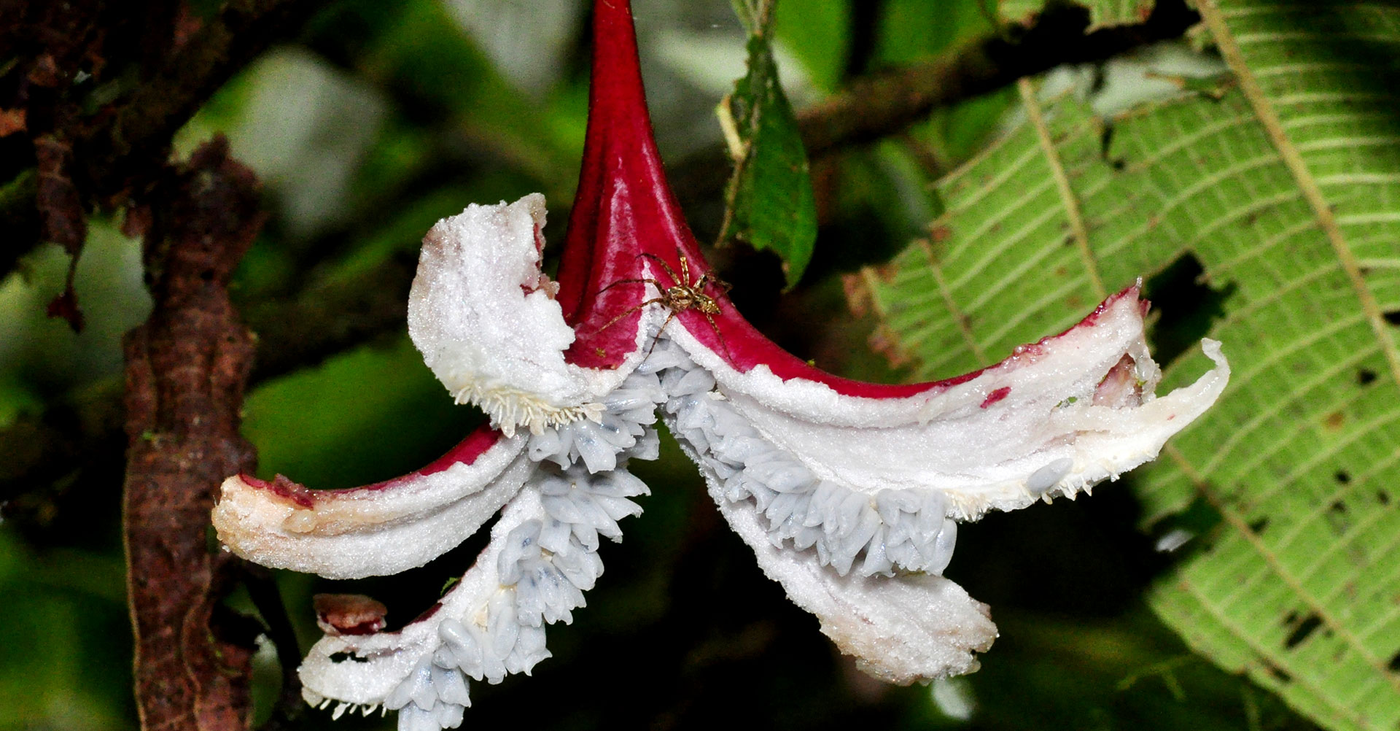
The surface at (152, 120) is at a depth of 26.4 cm.
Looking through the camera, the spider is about 21.5 cm away.
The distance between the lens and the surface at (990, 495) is 21.3 cm.
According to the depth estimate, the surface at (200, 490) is 26.5 cm from the camera.
